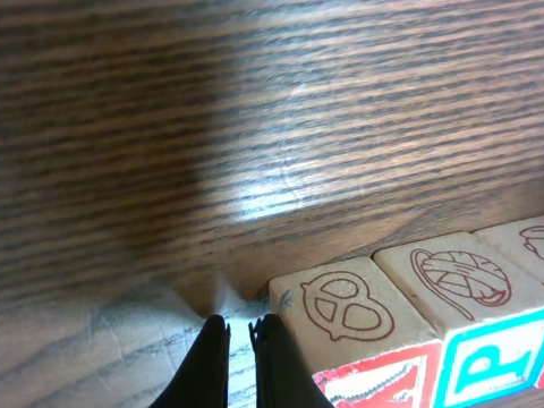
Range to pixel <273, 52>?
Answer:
7.2 centimetres
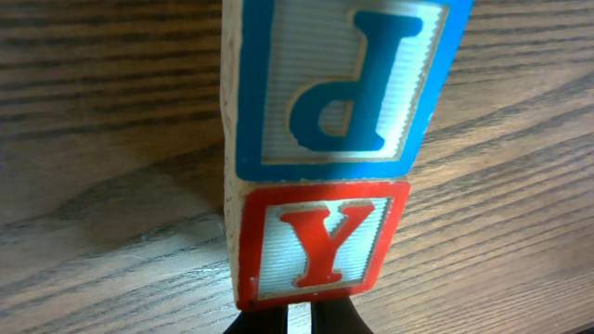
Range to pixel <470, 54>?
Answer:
7.7 centimetres
